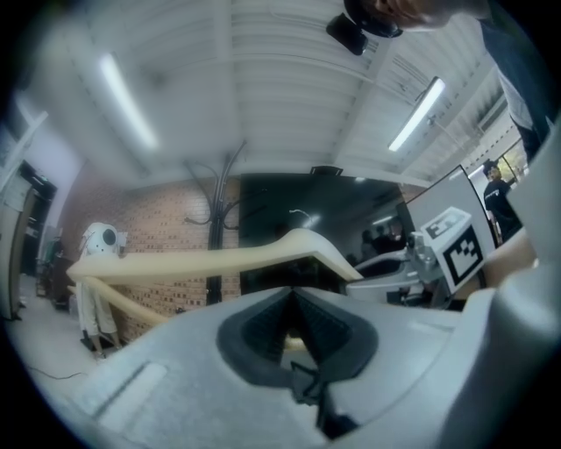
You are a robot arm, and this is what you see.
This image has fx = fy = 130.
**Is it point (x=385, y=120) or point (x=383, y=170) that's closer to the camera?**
That would be point (x=385, y=120).

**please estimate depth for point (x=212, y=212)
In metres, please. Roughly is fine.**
0.4 meters.

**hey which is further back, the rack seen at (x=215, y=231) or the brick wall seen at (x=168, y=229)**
The brick wall, by depth.

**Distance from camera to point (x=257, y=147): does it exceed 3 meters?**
No.

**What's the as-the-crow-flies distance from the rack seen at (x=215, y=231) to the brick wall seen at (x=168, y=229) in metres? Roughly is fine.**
Around 1.4 meters, point to point.

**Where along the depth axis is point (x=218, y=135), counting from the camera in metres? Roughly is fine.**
I'd say 1.4 meters.

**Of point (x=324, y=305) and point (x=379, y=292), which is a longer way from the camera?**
Looks like point (x=379, y=292).

